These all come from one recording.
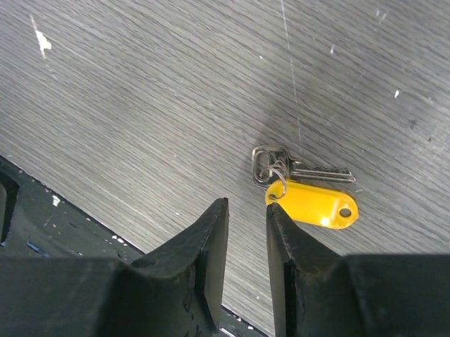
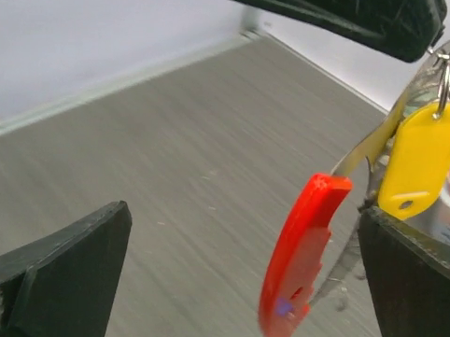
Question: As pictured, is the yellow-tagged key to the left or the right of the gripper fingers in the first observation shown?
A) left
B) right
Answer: B) right

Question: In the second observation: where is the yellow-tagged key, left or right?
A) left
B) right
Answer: B) right

